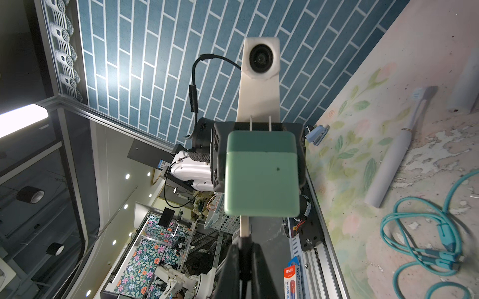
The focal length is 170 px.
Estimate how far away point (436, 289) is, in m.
0.201
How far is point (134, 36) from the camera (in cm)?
53.9
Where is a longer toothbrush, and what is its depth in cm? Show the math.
Position in the image: (400, 145)
Edge pixels: (371, 205), (425, 87)
Span in pixels = sqrt((425 - 371)**2 + (205 - 87)**2) = 130 px
Real span ~ 21.9 cm
Distance from the camera = focal length * real span / span in pixels = 170 * 21.9 / 130 = 28.6 cm
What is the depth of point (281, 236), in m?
0.534
